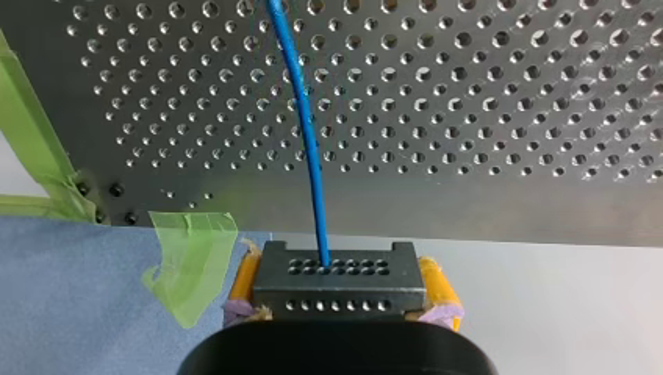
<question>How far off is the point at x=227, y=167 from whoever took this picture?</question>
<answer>0.343 m</answer>
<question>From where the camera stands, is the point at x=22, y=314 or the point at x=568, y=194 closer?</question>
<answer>the point at x=568, y=194</answer>
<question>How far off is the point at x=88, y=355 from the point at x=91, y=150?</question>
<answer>0.308 m</answer>
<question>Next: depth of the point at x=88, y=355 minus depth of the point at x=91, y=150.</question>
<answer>0.195 m</answer>
